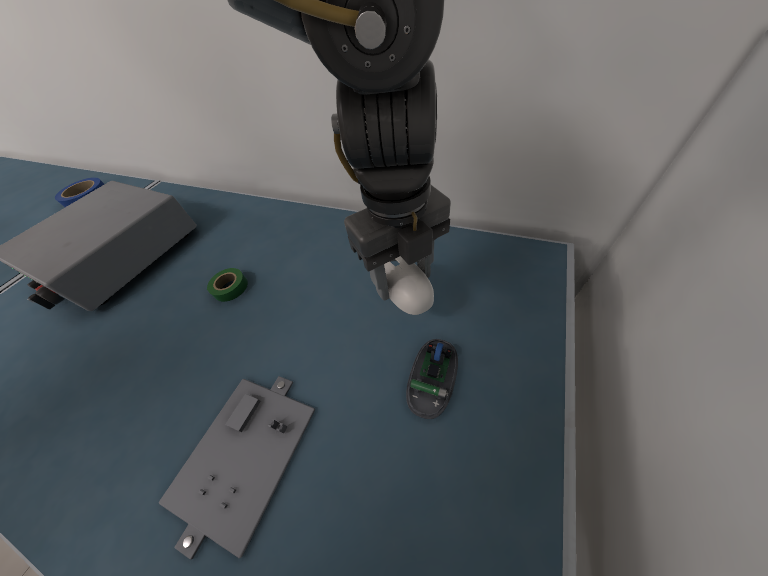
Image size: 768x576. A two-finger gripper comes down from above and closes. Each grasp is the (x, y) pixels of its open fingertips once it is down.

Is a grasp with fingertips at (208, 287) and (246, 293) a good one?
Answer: Yes

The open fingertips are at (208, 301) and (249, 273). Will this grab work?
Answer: Yes

